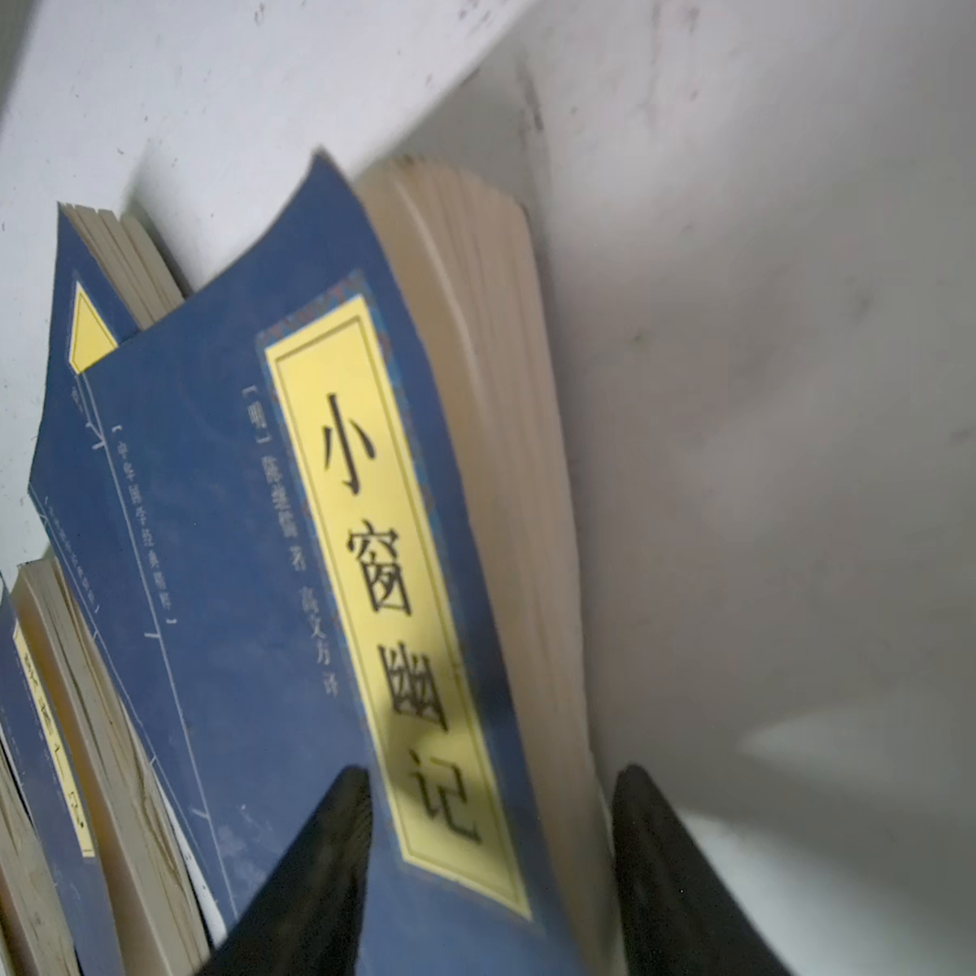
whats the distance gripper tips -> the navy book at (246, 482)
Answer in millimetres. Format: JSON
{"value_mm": 71}
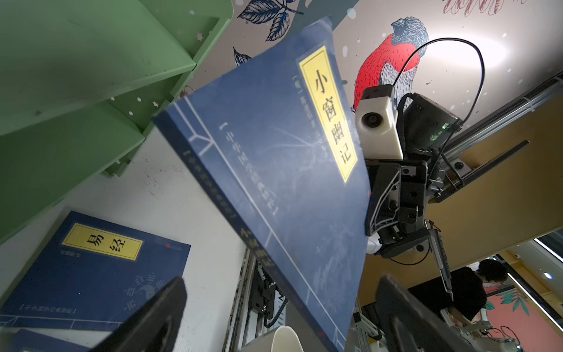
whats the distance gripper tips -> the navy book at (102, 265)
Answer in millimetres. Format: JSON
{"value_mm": 333}
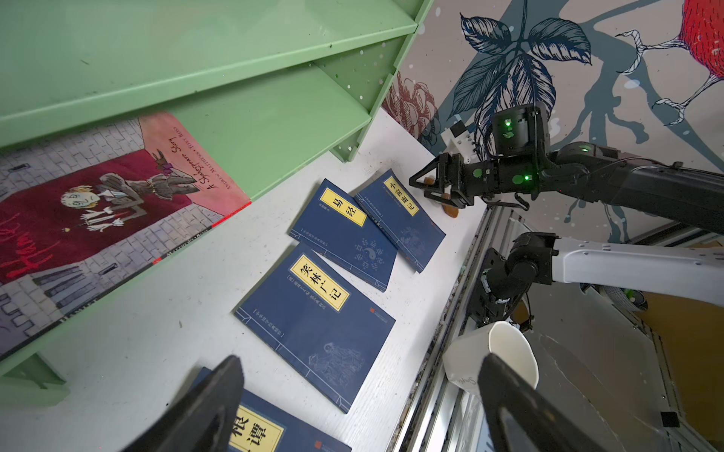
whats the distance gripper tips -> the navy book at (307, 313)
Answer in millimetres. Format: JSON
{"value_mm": 280}
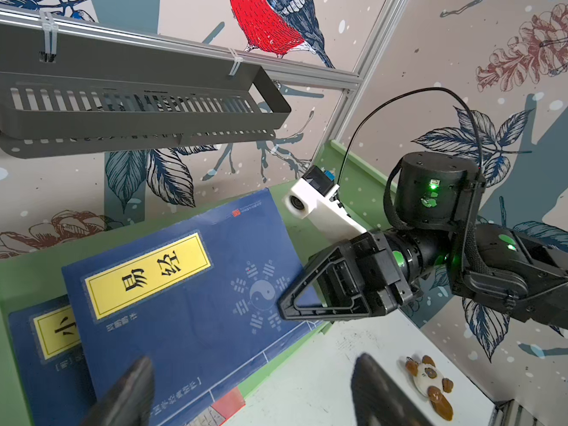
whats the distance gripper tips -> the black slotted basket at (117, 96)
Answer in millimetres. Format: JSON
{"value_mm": 411}
